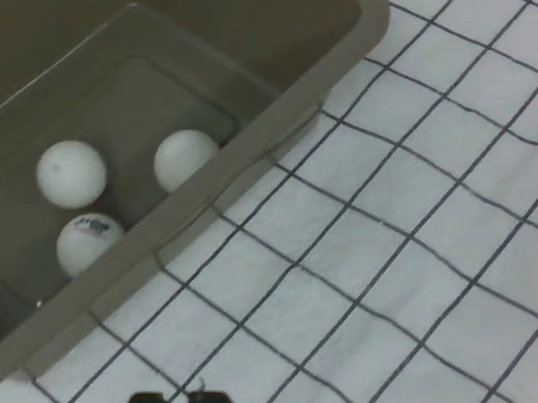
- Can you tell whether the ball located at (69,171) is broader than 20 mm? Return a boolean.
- true
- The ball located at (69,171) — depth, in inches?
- about 18.4 in
